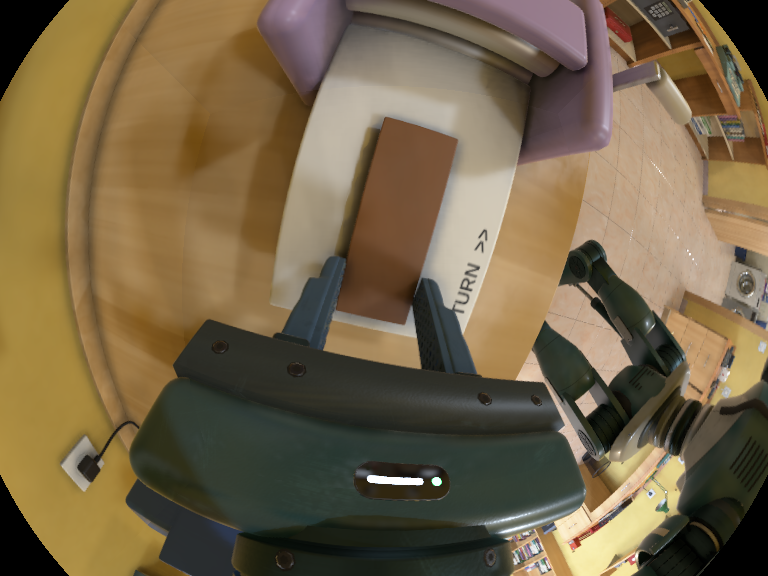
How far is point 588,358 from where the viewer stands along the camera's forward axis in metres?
1.30

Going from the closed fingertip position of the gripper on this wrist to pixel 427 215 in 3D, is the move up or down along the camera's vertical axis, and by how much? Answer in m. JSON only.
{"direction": "up", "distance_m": 0.038}

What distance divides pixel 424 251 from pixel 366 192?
0.156 ft

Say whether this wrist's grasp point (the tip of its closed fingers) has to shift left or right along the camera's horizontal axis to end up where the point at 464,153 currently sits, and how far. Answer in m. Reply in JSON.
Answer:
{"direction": "right", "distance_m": 0.053}

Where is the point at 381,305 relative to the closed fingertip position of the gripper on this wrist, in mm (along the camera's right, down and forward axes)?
(1, 14, 4)

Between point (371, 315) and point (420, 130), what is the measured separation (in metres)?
0.12

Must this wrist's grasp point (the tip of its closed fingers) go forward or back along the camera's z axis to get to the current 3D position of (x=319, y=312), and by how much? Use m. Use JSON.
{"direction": "back", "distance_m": 0.056}

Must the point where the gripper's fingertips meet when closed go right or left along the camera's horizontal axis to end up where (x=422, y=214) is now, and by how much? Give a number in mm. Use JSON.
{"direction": "right", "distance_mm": 24}

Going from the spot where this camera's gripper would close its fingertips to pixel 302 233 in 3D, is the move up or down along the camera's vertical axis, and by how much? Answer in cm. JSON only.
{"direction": "up", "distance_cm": 3.0}

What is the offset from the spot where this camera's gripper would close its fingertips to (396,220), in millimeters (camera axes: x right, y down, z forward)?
(9, -35, -11)

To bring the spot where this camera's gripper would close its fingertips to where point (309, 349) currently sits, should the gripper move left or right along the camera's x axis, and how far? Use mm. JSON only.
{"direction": "left", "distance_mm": 17}

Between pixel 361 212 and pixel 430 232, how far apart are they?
0.04 metres

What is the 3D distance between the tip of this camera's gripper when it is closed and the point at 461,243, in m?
0.06

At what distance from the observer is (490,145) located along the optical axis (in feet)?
0.46

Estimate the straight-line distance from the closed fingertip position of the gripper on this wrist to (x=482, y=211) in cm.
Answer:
8.0

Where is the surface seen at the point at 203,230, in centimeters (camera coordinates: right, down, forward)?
(-17.2, -5.5, 19.9)

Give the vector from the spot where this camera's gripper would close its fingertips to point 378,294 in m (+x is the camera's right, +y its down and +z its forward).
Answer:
(-0.001, 0.007, 0.002)

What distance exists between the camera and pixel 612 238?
41.86 inches

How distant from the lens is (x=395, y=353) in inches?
9.75

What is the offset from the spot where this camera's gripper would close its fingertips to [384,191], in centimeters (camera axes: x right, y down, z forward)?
(0.2, -5.0, -1.6)
